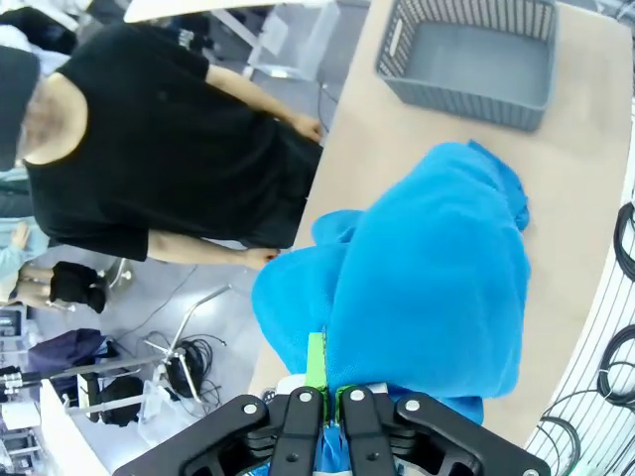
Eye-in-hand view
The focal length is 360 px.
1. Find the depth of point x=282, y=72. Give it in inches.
Approximately 71 in.
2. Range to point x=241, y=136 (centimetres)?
About 73 cm from the camera.
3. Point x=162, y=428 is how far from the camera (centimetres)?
215 cm.
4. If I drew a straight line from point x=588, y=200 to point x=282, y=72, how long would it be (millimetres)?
roughly 1680 mm
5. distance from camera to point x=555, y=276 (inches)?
Approximately 21 in.
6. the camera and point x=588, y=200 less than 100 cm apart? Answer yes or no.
Yes
